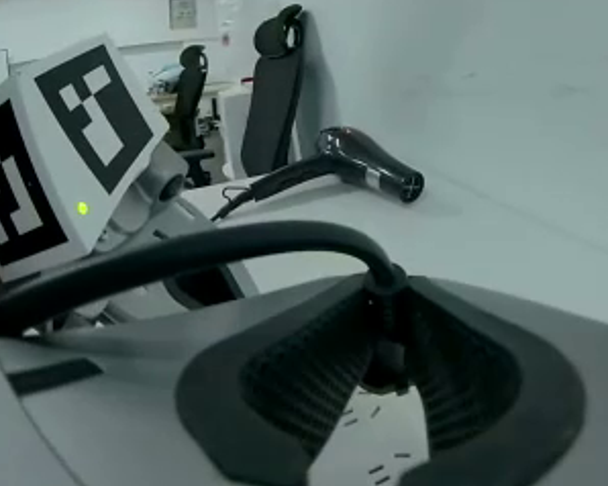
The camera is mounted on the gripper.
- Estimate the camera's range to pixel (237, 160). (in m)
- 1.431 m
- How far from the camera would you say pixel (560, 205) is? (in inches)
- 10.8 in
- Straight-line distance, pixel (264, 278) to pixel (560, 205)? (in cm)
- 33.6 cm
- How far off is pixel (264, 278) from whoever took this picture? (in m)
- 0.336 m
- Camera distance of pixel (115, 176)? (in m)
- 0.125 m
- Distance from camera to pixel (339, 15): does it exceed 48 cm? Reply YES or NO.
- YES
